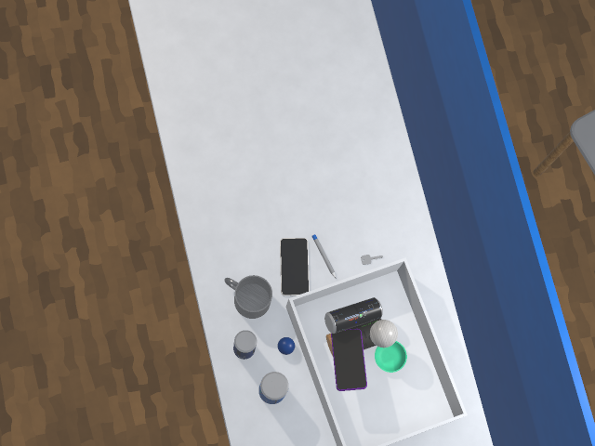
**Question:** Which of these is closer to the viewer: the can at (273, 387) or point (133, 414)?
**Answer:** The can at (273, 387)

**Question:** Depth of point (413, 429) from the viewer? No need to be exact.
**Answer:** 294 centimeters

**Question:** depth from camera for the phone at (294, 266)
No need to be exact.
**Answer:** 301 centimeters

**Question:** Tell me how far into the scene the mug at (251, 295) sits, measured from the camera. No need to be exact.
**Answer:** 299 centimeters

**Question:** I want to know how far point (220, 269) is from the camera. No need to be exact.
**Answer:** 300 centimeters

**Question:** Could you estimate how far point (302, 34) is from the camera? No need to be exact.
**Answer:** 316 centimeters

**Question:** Depth estimate for point (174, 98), please. No need to be exact.
**Answer:** 310 centimeters

